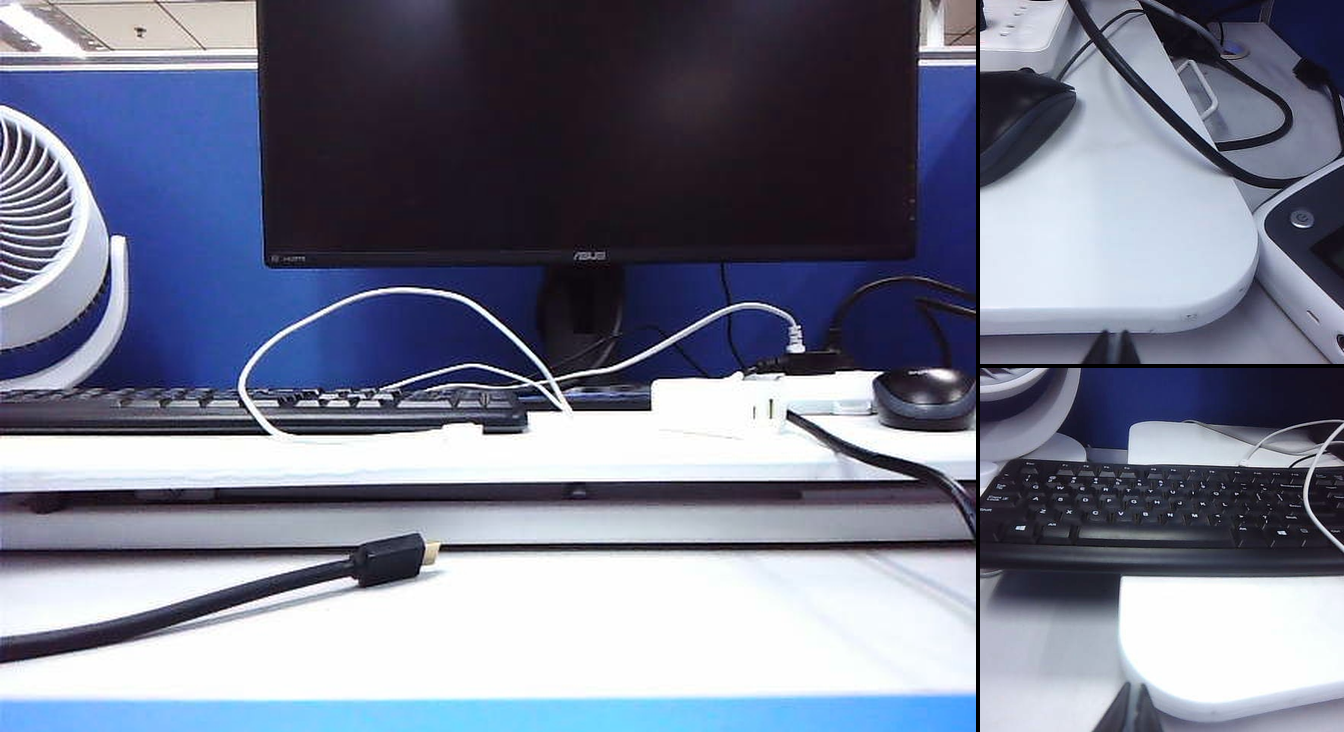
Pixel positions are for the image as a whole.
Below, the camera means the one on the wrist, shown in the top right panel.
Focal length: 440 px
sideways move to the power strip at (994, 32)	Left: 10.7 centimeters.
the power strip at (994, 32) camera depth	30.9 centimeters.
